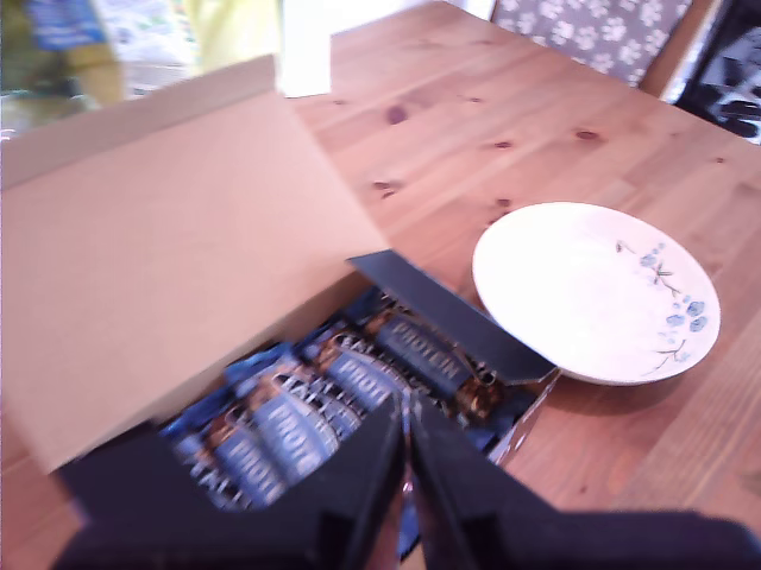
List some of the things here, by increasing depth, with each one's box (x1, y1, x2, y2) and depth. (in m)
1. blue protein bar: [226, 343, 339, 484]; 0.289 m
2. blue protein bar: [207, 417, 287, 508]; 0.300 m
3. open cardboard box: [2, 58, 556, 473]; 0.310 m
4. blue protein bar: [345, 287, 503, 420]; 0.341 m
5. blue protein bar: [296, 318, 409, 411]; 0.353 m
6. white floral plate: [473, 203, 719, 385]; 0.466 m
7. yellow plastic bag: [184, 0, 279, 72]; 0.549 m
8. grey floral cushion: [495, 0, 692, 86]; 0.749 m

